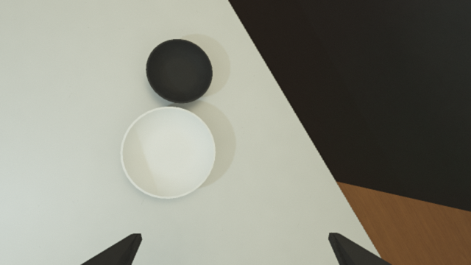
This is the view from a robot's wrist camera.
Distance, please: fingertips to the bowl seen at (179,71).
0.371 m
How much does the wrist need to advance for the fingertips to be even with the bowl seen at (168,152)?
0.290 m
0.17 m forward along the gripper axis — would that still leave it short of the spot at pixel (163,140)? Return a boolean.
true
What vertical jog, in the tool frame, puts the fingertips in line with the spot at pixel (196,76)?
up: 0.003 m
